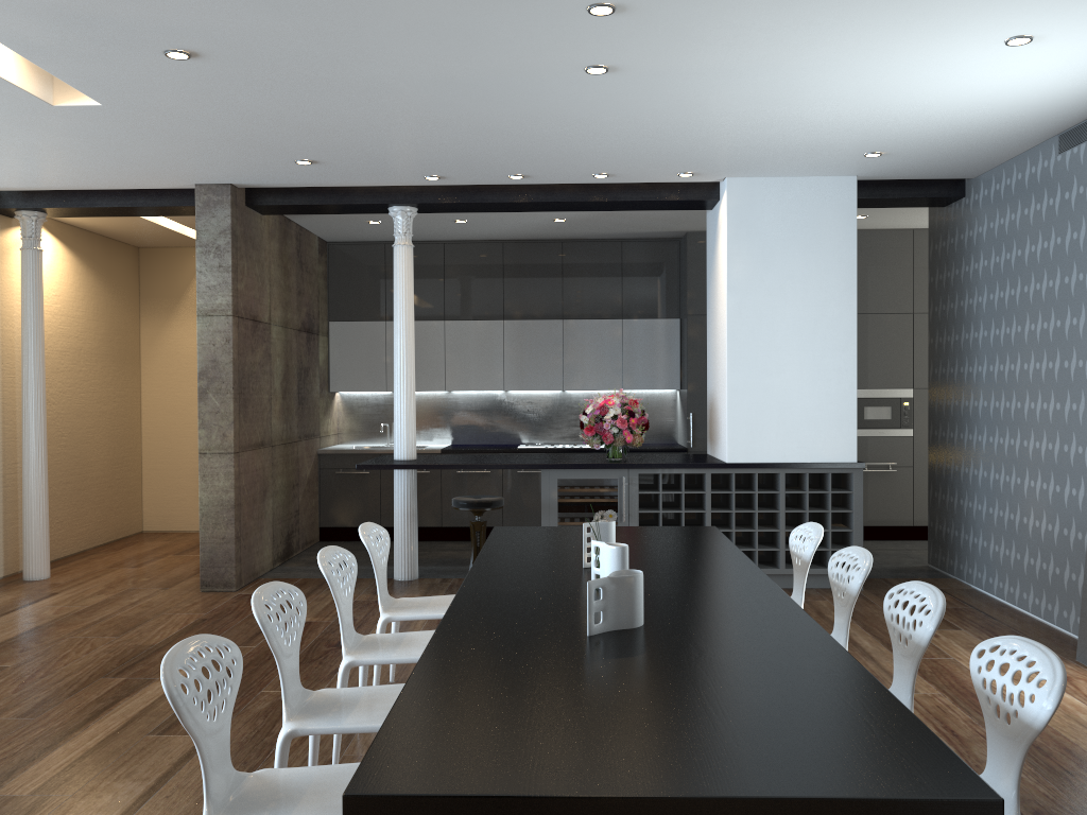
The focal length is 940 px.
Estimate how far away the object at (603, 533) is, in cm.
395.8
